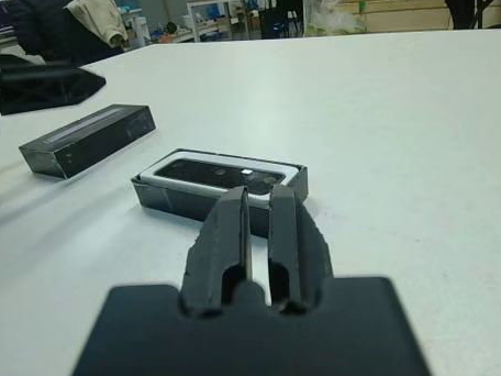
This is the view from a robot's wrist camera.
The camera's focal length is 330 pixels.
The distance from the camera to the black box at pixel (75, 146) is 28.6 centimeters.
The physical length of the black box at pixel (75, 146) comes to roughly 12.4 centimeters.
